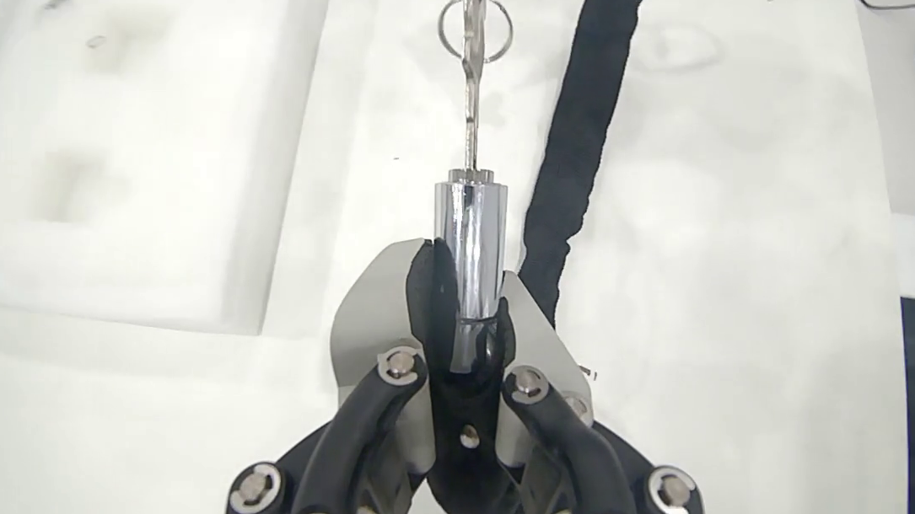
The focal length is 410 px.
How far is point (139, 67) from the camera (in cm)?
21.6
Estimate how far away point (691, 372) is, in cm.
22.8
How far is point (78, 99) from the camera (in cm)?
20.9
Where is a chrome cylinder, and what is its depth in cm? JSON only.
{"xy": [469, 203], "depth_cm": 11.0}
